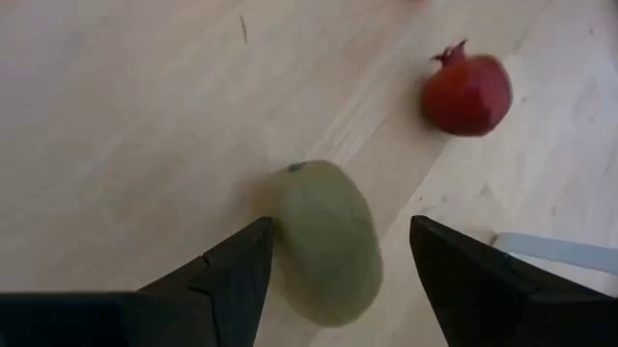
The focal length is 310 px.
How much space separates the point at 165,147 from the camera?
129mm

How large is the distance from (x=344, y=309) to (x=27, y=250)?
0.117 metres

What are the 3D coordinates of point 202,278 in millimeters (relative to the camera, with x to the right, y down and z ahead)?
(-23, 21, 65)

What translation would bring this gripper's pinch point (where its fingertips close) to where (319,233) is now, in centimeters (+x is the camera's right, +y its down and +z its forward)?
(-0.8, 0.3, 0.8)

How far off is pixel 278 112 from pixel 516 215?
0.209 meters

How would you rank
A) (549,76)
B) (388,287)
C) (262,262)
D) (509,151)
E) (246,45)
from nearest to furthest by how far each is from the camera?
(262,262) < (246,45) < (388,287) < (509,151) < (549,76)

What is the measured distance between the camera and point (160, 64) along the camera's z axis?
0.128 m

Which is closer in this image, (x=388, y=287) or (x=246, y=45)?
(x=246, y=45)

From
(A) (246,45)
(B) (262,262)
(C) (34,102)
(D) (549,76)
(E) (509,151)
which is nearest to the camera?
(B) (262,262)

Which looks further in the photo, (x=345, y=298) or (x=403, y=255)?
(x=403, y=255)

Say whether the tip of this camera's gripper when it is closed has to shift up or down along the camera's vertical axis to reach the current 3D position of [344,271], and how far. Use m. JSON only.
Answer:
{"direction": "down", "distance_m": 0.018}

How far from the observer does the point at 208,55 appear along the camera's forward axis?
0.137 m

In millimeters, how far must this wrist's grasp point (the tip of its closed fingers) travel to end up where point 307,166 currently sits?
33

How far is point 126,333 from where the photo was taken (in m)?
0.036

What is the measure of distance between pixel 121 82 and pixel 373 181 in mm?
130

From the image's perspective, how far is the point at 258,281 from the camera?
0.086 metres

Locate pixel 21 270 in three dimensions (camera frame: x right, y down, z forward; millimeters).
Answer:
(-100, 33, 107)

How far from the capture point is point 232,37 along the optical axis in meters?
0.142

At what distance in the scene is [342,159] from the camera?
0.169 m

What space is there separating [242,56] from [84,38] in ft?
0.198

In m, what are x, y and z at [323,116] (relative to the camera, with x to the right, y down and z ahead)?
(0.006, -0.031, 0.164)

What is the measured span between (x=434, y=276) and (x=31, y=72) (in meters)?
0.149

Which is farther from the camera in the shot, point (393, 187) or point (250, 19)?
point (393, 187)

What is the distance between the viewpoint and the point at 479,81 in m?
0.167

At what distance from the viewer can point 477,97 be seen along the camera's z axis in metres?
0.167

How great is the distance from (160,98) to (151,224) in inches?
2.03

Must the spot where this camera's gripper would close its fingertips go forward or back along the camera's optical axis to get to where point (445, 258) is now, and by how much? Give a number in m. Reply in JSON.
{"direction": "back", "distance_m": 0.028}
